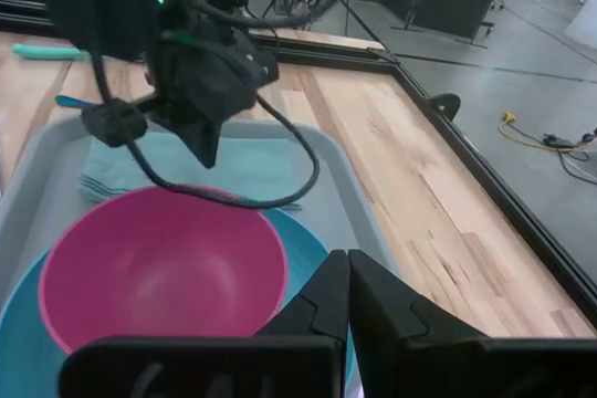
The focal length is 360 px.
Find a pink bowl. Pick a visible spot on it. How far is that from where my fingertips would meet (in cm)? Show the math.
Where the fingertips would meet: pixel (346, 262), depth: about 10.9 cm
Pink bowl: pixel (164, 266), depth: about 29.9 cm
Forward = object depth - fingertip depth = 29.9 - 10.9 = 19.0 cm
Right of the fingertips: about -13.4 cm
Down from the fingertips: about 3.7 cm
Distance = sqrt(forward^2 + right^2 + down^2) = sqrt(19.0^2 + (-13.4)^2 + 3.7^2) = 23.5 cm
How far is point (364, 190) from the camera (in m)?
0.474
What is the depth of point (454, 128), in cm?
62.6
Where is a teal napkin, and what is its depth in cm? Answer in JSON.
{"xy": [252, 175], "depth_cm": 43.6}
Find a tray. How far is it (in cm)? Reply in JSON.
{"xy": [41, 206], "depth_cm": 34.2}
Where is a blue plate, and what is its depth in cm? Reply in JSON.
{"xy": [306, 252], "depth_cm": 35.5}
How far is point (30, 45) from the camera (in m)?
0.519
